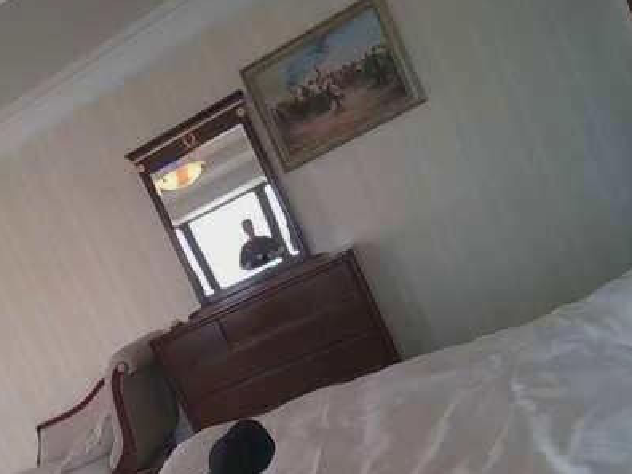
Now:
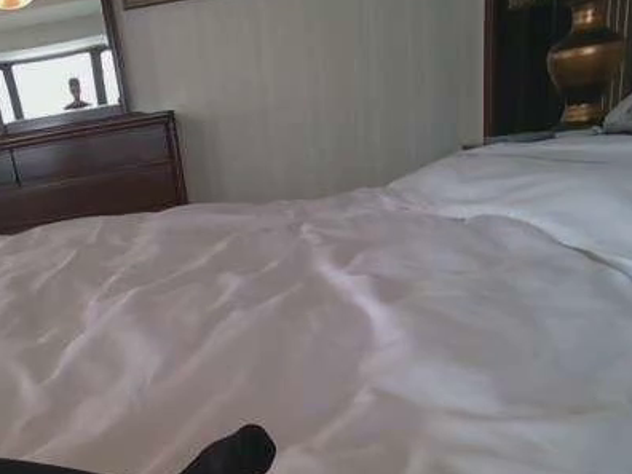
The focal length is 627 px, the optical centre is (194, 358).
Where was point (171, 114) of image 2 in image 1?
[350, 252]
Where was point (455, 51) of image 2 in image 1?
[626, 103]
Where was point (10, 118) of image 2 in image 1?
[209, 290]
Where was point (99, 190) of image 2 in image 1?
[300, 334]
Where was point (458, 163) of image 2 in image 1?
out of view
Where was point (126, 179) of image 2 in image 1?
[323, 319]
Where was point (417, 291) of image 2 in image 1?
out of view
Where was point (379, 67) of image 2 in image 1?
[544, 144]
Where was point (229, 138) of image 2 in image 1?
[408, 251]
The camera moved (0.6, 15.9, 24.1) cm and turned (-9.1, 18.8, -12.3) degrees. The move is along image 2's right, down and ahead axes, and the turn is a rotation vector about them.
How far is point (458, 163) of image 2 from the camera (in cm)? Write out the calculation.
Same point in image 1: out of view, so can't triangulate
Depth by eye ≈ 114.0 cm
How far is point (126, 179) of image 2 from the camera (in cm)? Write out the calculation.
Same point in image 1: (323, 319)
Lens distortion: small
Corrected for the turn = (323, 319) rotated by (9.1, -18.8, 12.3) degrees = (133, 225)
Disparity in y = 225 - 179 = 46 px
Pixels from centre = 225 - 358 = -133 px
Depth = (focal length × move down - pixels from centre × move ahead) / disparity = (627 × 15.9 - (-133) × 24.1) / 46 = (9969.3 - (-3205.3)) / 46 = 13174.6 / 46 = 286.4 cm
